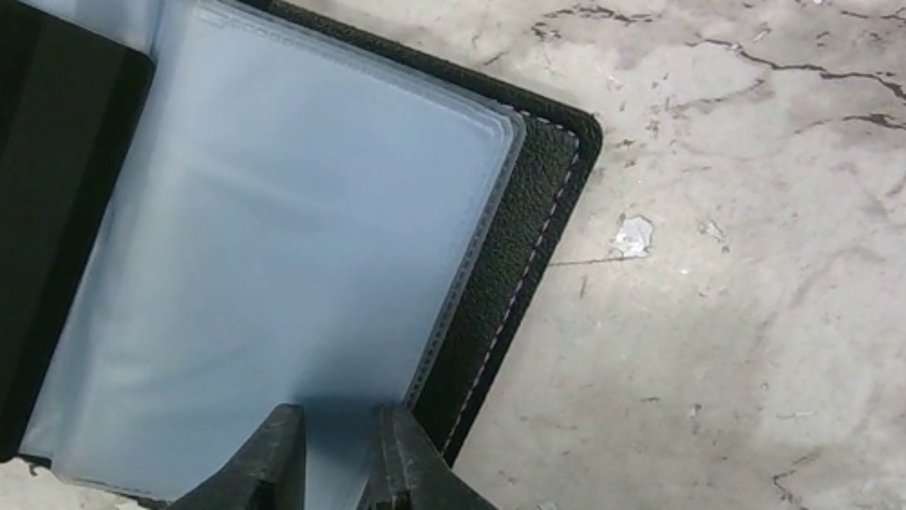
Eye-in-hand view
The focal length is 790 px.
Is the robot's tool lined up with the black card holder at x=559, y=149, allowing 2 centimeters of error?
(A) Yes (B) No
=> (B) No
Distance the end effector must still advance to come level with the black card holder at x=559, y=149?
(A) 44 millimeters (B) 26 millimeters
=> (B) 26 millimeters
